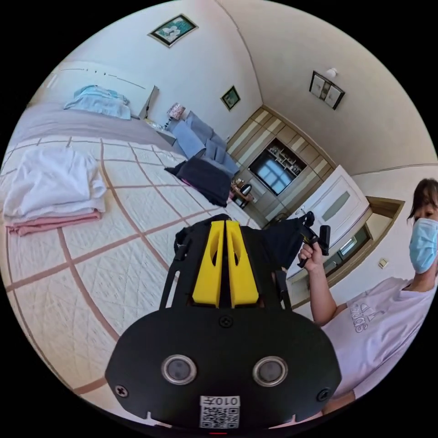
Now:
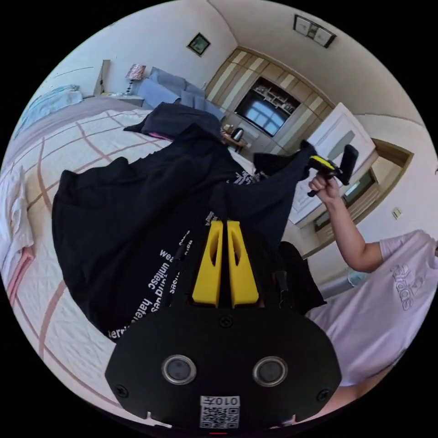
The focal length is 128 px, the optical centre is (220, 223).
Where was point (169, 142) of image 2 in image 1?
[194, 190]
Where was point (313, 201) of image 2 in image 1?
hidden
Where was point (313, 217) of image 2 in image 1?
[305, 273]
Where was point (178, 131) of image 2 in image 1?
[200, 183]
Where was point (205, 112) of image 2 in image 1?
[222, 171]
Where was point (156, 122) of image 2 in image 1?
[187, 172]
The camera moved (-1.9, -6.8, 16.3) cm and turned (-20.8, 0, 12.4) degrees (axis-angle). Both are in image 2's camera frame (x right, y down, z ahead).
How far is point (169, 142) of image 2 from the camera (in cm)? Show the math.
In image 1: (194, 190)
Lens distortion: too large to triangulate
Estimated depth ≈ 38.8 cm
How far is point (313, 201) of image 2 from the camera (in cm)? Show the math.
In image 1: hidden, so can't triangulate
Estimated depth ≈ 177.2 cm
